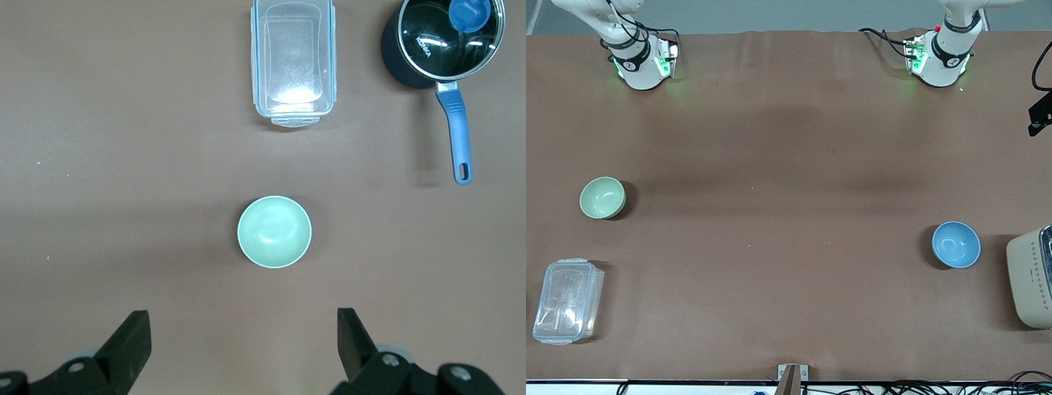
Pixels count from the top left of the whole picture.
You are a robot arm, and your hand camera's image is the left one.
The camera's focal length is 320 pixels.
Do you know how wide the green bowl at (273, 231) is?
139 mm
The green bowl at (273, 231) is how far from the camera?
625 mm
